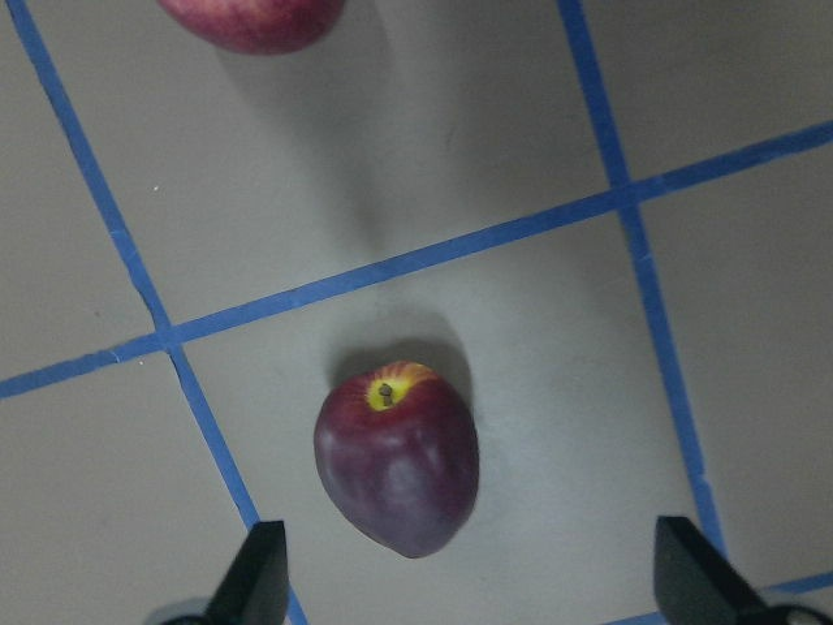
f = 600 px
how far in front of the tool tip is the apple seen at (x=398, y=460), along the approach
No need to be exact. Still 9 centimeters.
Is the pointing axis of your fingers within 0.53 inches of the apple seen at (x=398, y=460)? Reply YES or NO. NO
